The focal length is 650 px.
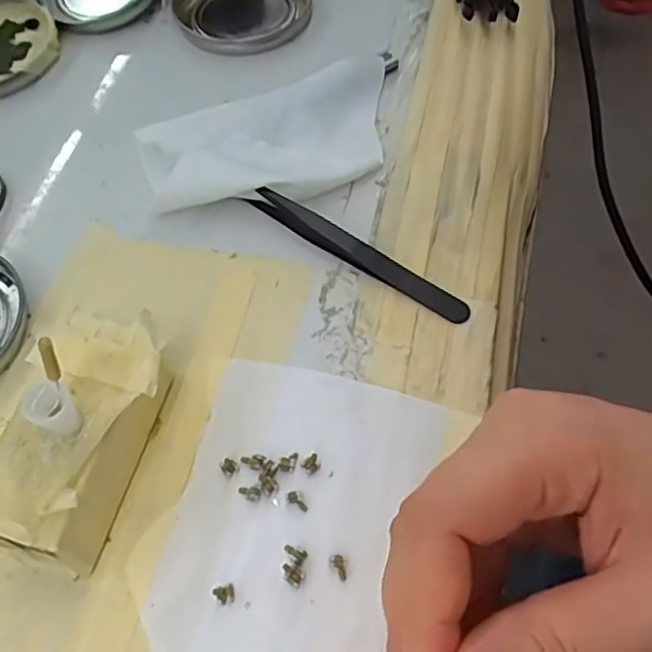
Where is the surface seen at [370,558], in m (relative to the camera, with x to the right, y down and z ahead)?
(0.015, 0.077, 0.217)

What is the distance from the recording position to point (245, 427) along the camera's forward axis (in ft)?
0.804

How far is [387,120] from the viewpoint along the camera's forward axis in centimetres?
32.8

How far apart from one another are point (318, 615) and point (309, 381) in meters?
0.084

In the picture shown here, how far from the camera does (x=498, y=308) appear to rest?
26.9cm

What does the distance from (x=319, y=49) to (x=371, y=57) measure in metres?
0.029

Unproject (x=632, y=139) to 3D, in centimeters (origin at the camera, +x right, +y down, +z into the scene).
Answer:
(58.5, -35.7, 124.9)

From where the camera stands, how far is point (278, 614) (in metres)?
0.211

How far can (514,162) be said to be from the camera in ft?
1.016

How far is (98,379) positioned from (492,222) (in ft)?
0.584

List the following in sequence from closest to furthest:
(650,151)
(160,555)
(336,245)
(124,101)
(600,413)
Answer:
(600,413) → (160,555) → (336,245) → (124,101) → (650,151)

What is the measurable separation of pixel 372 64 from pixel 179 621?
0.276 meters

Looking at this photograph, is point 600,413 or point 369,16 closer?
point 600,413

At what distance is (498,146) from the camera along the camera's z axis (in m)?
0.311

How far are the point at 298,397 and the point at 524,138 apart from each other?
175 mm

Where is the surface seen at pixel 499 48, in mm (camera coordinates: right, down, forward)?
(90, -144, 338)

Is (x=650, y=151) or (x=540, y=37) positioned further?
(x=650, y=151)

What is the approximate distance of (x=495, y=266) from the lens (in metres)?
0.280

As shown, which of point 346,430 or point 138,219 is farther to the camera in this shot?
point 138,219

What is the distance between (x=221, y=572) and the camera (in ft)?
0.715

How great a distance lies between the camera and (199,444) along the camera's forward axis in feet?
0.795

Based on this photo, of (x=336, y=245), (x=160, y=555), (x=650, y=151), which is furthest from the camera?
(x=650, y=151)

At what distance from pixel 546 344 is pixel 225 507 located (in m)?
1.046
